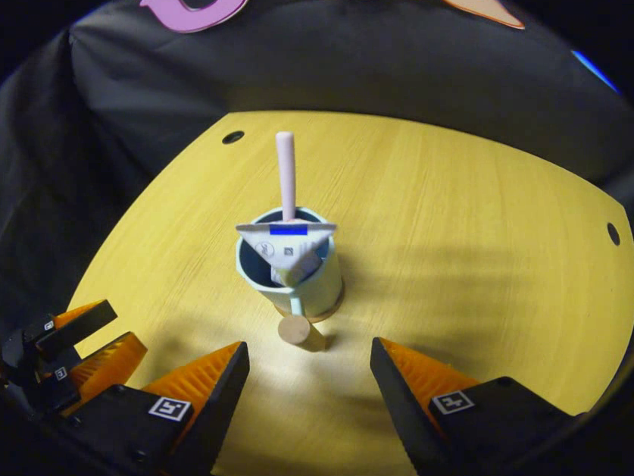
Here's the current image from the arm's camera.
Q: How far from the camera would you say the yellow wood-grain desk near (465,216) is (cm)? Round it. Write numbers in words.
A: thirty-one centimetres
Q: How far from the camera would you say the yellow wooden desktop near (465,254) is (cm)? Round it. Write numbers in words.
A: twenty-eight centimetres
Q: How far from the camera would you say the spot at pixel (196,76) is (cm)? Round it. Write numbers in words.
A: thirty-five centimetres
